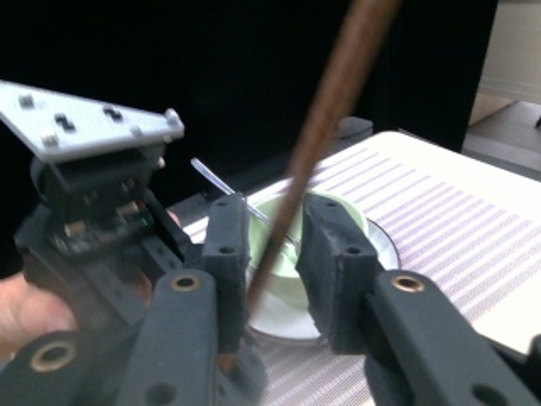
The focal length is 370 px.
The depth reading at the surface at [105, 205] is 173 mm.
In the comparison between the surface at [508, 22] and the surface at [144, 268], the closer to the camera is the surface at [144, 268].
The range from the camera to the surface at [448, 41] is 1267 mm.
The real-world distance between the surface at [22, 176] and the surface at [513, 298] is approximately 1175 mm.
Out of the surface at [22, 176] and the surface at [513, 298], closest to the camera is the surface at [513, 298].
